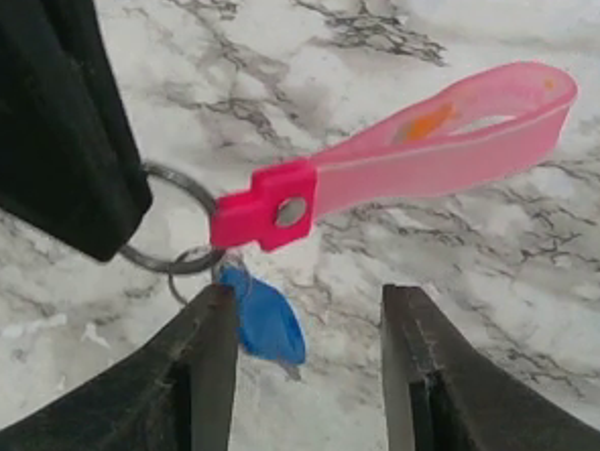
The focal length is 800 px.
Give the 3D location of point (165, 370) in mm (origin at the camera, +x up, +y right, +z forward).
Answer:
(-18, -17, 103)

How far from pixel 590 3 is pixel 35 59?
1.020 ft

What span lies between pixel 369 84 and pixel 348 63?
17 mm

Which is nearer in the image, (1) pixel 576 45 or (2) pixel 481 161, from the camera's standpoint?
(2) pixel 481 161

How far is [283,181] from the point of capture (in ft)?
0.54

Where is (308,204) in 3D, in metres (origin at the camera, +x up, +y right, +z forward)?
(0.005, 0.002, 0.169)

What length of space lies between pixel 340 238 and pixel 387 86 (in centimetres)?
8.2

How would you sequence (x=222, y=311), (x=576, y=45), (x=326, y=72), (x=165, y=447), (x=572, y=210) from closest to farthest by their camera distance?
1. (x=165, y=447)
2. (x=222, y=311)
3. (x=572, y=210)
4. (x=576, y=45)
5. (x=326, y=72)

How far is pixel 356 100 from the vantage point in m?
0.39

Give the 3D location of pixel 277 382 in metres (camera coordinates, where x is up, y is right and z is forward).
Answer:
(-0.067, -0.009, 0.343)

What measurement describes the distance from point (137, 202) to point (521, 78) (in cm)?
9.8

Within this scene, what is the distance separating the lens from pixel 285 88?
40.5 centimetres

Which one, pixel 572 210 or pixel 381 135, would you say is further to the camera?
pixel 572 210

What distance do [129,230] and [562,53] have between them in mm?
270

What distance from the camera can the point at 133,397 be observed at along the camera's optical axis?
9.4 centimetres

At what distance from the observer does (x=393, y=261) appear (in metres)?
0.35

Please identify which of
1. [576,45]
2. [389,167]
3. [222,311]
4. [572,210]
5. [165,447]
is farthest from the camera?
[576,45]

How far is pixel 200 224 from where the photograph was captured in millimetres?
387

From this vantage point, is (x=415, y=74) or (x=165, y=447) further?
(x=415, y=74)

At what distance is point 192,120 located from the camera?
41.3 cm

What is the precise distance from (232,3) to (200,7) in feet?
0.06

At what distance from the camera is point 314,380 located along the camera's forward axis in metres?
0.34

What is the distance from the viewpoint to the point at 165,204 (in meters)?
0.40
